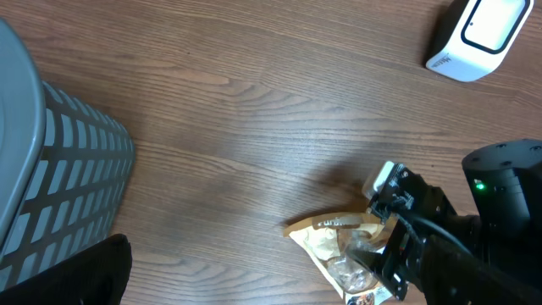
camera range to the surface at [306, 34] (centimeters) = 43.9
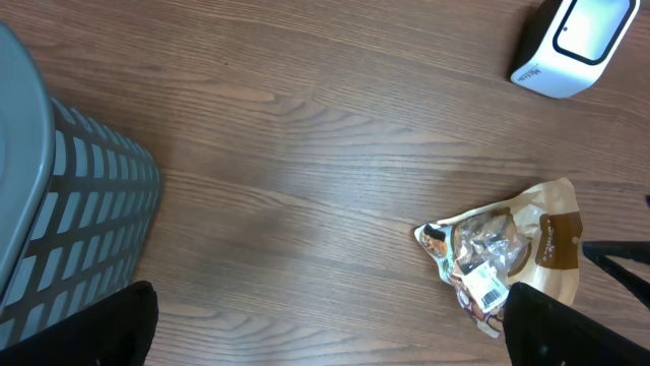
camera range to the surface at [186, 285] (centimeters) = 41.1
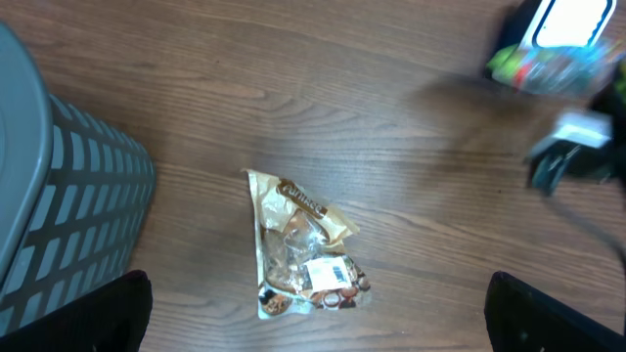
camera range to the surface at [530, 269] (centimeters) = 45.9
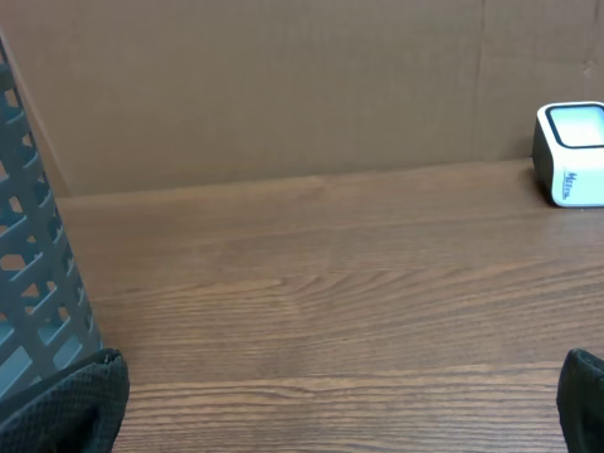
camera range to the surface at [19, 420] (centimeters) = 6.9
